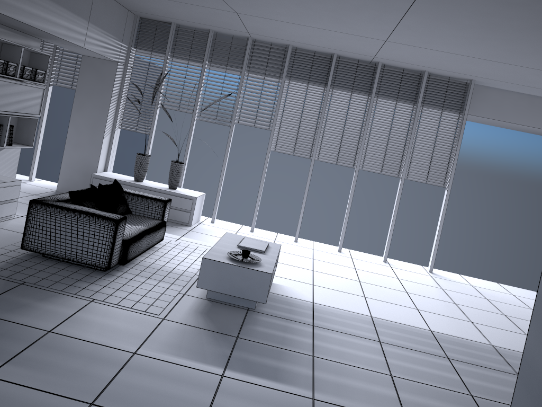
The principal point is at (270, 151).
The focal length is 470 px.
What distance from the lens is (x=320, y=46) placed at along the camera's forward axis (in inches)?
278

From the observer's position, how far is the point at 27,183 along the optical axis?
302 inches

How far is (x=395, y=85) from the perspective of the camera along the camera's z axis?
24.3ft

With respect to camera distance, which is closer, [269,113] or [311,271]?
[311,271]

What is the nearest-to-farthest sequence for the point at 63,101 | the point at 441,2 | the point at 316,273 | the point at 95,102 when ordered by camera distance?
the point at 441,2, the point at 316,273, the point at 95,102, the point at 63,101

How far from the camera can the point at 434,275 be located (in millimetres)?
7116

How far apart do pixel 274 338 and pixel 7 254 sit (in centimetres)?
263

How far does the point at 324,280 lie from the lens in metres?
5.68

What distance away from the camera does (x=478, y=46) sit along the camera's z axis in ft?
17.3

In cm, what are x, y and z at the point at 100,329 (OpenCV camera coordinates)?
(-121, 126, 331)

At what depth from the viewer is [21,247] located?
14.3 feet

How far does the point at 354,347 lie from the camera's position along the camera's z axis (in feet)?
12.8

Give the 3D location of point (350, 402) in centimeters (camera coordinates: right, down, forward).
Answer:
(52, 163, 304)

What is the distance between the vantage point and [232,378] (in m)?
3.04

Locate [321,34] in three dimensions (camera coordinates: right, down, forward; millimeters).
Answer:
(676, -1578, 6309)

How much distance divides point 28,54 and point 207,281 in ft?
13.2

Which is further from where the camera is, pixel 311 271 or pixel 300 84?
pixel 300 84

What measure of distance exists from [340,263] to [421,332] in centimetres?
213

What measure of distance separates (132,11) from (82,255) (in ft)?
14.7

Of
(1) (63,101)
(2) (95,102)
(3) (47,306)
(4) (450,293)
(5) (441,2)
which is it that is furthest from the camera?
(1) (63,101)

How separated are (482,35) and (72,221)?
447 cm

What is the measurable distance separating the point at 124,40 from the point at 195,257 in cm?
387
